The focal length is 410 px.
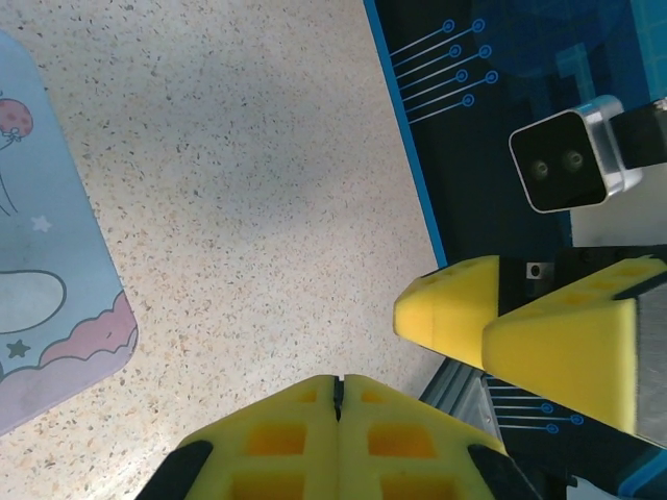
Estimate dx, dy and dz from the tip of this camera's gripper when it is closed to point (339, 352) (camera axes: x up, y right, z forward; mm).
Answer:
(-63, 4, 289)

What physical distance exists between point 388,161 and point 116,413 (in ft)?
1.426

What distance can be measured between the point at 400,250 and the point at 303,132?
0.682ft

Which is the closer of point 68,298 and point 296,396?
point 296,396

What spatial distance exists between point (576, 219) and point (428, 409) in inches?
6.07

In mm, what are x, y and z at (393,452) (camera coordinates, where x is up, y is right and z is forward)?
(-36, 11, 71)

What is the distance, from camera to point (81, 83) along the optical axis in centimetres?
23.2

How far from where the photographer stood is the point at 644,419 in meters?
0.104

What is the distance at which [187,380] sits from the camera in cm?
25.2

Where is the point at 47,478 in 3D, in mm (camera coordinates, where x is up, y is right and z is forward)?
(-106, -133, 186)

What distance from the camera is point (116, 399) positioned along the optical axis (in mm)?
216

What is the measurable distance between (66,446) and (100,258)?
110 millimetres

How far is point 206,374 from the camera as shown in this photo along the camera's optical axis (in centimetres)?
26.4

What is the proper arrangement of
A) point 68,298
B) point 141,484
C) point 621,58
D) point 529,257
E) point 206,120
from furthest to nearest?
point 529,257 > point 621,58 > point 206,120 > point 141,484 > point 68,298

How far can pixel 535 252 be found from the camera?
60.6cm

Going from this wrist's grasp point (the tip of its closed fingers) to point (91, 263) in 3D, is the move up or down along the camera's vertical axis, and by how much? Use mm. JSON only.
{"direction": "up", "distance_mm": 29}

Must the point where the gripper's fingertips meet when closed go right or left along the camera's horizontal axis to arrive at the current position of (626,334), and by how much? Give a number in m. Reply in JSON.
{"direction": "right", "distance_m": 0.074}

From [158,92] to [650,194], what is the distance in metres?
0.283

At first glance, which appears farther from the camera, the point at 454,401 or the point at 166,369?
the point at 454,401

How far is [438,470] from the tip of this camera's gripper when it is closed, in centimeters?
3.9

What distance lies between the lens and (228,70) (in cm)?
33.2

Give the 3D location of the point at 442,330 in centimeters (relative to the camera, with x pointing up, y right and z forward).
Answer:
(-3.7, 5.0, 18.5)

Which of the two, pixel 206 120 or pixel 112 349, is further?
pixel 206 120

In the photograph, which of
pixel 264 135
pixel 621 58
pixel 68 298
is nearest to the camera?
pixel 68 298

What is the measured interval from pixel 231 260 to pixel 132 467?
141 millimetres

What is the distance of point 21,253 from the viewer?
0.431 feet

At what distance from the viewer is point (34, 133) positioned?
140 millimetres
